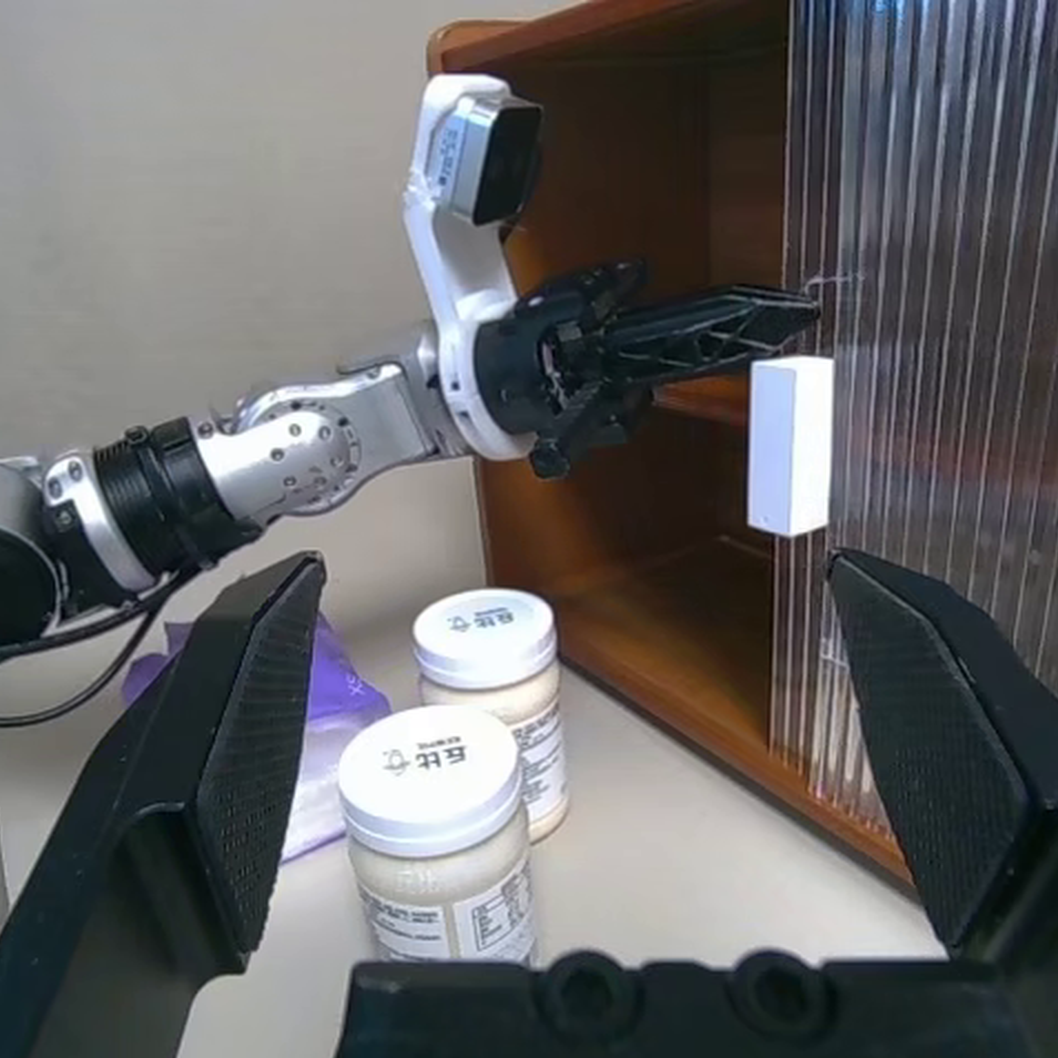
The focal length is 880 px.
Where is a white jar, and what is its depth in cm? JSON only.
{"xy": [431, 777], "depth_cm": 27.0}
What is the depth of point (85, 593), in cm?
33.0
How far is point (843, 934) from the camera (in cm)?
31.0
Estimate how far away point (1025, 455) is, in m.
0.244
